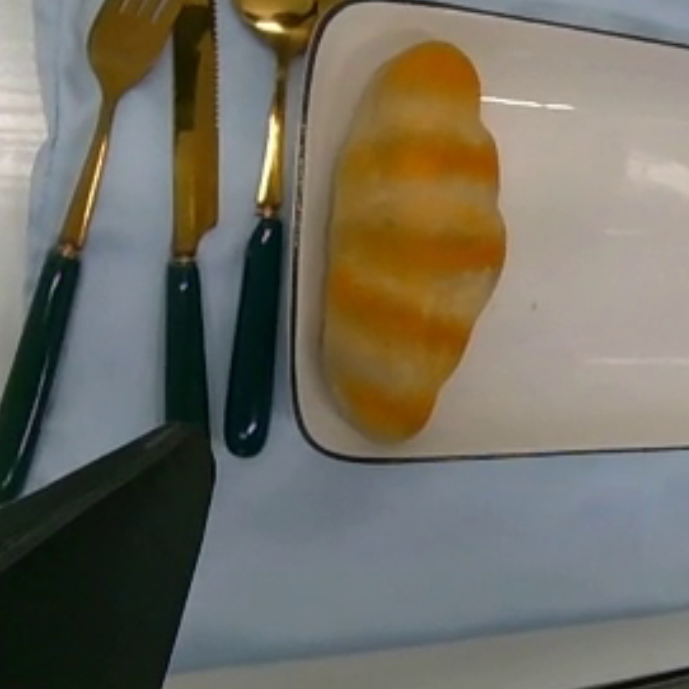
Q1. Is the small oblong golden-orange bread roll at pixel (413,240) narrow enough for the fingers, given they open to 10 centimeters?
A1. yes

Q2. in this photo, which way does the small oblong golden-orange bread roll at pixel (413,240) have to slide to end up at the gold fork at pixel (82,204): right or left?
A2. left

